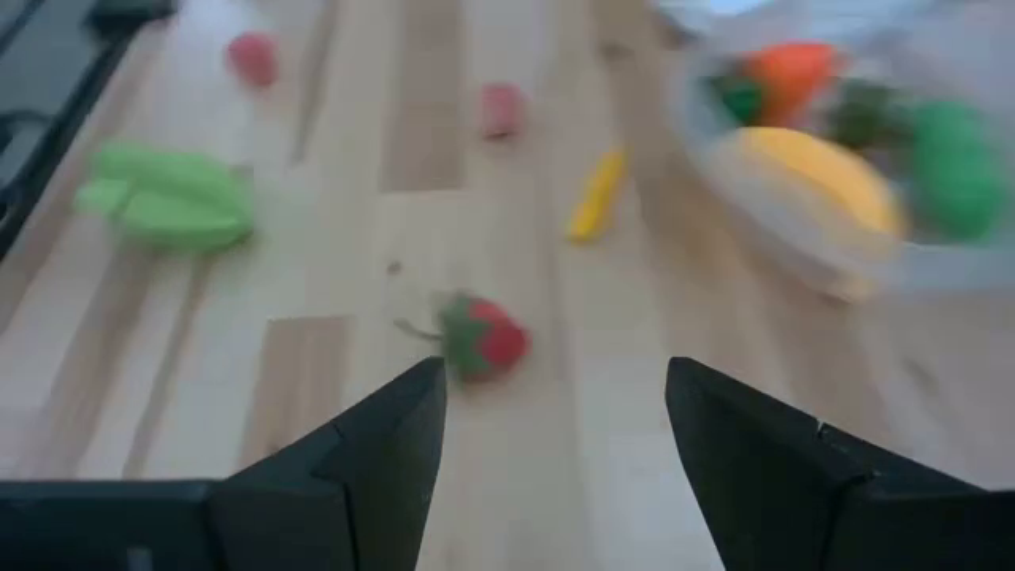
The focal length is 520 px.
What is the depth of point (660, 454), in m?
0.196
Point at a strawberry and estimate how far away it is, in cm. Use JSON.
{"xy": [484, 341], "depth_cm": 19.5}
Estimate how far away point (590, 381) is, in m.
0.213
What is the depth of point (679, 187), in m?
0.270
